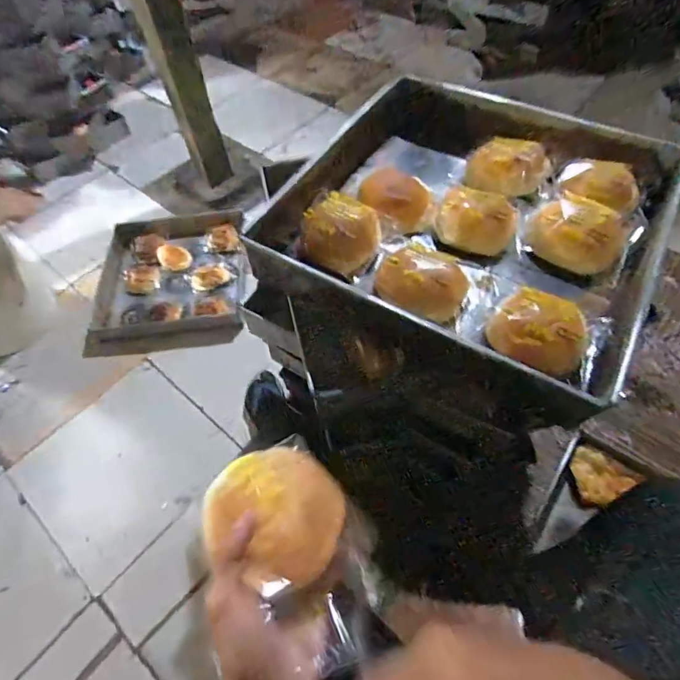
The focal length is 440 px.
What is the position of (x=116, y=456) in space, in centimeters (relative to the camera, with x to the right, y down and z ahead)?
(-55.0, 28.5, 108.9)

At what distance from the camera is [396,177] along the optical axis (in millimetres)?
621

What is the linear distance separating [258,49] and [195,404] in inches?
76.32

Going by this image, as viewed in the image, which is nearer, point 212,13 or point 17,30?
point 17,30

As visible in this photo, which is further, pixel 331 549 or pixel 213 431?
pixel 213 431

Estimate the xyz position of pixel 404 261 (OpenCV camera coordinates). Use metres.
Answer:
(0.074, -0.089, 0.504)

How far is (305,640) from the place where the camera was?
307mm

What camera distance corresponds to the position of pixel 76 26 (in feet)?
5.181

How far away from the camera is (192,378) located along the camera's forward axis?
3.810 ft

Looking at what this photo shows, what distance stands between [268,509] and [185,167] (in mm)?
1622

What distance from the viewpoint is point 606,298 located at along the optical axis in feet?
1.745

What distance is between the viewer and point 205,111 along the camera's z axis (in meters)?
1.340

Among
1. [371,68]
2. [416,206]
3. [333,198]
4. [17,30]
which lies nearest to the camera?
[333,198]

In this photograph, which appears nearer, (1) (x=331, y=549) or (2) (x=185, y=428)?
(1) (x=331, y=549)

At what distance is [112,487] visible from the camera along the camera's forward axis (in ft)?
3.489

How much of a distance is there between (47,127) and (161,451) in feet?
4.310

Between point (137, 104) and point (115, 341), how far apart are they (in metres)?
1.132

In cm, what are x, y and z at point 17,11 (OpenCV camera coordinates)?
(-102.6, -104.3, 138.1)

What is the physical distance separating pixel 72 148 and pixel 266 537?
1899 mm

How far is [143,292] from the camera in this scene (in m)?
1.343

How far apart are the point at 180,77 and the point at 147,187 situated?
53.2 centimetres

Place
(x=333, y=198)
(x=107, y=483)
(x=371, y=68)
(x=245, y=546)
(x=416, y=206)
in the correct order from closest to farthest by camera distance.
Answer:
(x=245, y=546)
(x=333, y=198)
(x=416, y=206)
(x=107, y=483)
(x=371, y=68)

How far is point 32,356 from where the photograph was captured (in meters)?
1.226
